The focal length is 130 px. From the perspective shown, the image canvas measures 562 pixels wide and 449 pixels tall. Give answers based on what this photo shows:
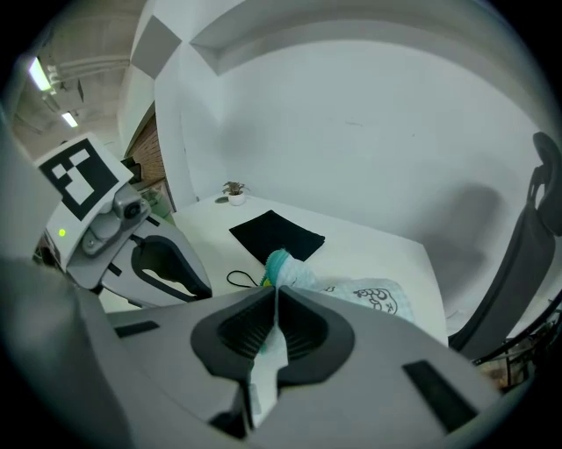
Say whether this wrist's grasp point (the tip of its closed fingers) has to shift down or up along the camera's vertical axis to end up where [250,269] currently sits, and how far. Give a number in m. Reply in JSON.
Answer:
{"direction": "down", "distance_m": 0.038}

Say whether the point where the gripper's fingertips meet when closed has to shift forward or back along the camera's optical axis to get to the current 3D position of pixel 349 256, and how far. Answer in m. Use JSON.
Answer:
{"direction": "forward", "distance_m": 0.156}

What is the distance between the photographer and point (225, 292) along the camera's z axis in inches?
7.71

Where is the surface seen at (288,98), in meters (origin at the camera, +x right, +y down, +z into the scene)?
(0.025, -0.405, 0.343)

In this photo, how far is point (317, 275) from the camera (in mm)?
226

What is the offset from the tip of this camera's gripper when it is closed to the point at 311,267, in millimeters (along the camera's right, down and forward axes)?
(65, 35, 136)

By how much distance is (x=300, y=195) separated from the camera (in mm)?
497

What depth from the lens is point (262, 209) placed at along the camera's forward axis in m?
0.446

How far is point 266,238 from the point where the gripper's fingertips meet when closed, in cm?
20.2

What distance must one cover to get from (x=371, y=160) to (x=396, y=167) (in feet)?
0.262

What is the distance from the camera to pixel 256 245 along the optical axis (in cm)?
29.1

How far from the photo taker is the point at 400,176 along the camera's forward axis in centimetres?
30.0

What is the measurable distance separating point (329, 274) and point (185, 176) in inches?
26.59

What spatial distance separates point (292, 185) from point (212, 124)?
1.544 ft

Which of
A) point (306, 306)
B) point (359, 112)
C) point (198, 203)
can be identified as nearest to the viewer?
point (306, 306)

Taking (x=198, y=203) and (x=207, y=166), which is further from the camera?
(x=207, y=166)

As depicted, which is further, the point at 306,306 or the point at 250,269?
the point at 250,269

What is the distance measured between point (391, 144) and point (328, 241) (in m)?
0.329

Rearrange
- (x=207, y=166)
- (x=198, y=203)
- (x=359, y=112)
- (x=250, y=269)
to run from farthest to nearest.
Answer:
(x=207, y=166) > (x=198, y=203) > (x=359, y=112) > (x=250, y=269)

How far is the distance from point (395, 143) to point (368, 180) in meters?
0.136

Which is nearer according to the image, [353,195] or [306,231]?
[306,231]

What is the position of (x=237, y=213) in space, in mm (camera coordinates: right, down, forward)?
(-141, -26, 419)

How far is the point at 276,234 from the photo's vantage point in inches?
12.57

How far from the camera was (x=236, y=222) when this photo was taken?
375 millimetres

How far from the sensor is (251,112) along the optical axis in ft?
1.390

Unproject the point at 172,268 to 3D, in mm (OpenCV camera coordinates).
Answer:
(-129, 56, 127)

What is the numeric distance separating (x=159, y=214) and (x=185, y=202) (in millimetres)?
556
